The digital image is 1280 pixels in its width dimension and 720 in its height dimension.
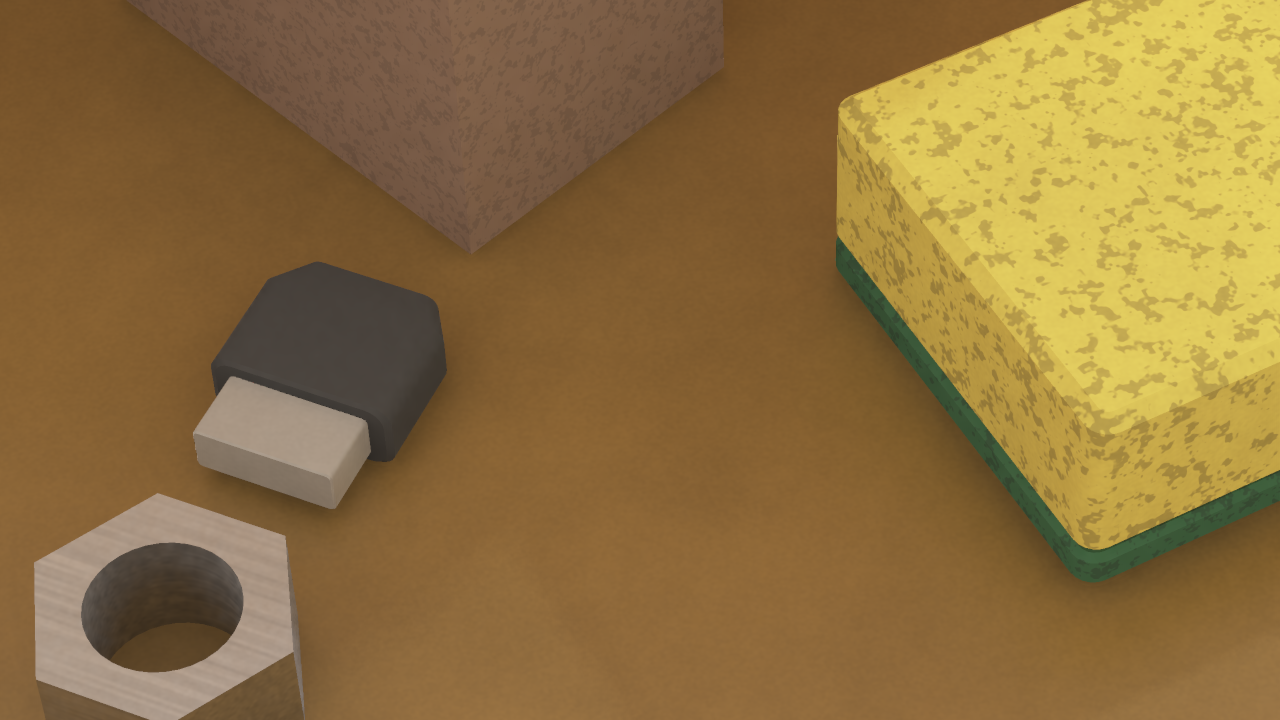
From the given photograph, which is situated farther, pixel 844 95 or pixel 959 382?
pixel 844 95

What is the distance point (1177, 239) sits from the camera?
19.70 inches

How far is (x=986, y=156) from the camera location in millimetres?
511

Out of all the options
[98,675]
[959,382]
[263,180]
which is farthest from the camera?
[263,180]

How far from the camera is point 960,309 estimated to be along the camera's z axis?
0.51m

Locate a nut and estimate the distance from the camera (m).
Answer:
(158, 587), 0.500 m

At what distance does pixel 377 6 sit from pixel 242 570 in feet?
0.27

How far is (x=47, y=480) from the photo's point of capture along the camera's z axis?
1.713 feet

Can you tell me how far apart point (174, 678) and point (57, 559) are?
25 mm

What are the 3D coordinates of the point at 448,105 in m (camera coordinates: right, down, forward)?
(-0.026, -0.035, 0.525)

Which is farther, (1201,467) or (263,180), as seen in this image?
(263,180)

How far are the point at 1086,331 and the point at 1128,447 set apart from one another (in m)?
0.02

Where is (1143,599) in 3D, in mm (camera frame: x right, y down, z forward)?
(66, 31, 504)

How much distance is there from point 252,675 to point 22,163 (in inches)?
4.51

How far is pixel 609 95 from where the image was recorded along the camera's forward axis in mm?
550

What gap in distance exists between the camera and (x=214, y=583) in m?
0.50

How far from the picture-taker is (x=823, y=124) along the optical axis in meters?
0.56

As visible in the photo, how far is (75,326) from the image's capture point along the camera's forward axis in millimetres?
540
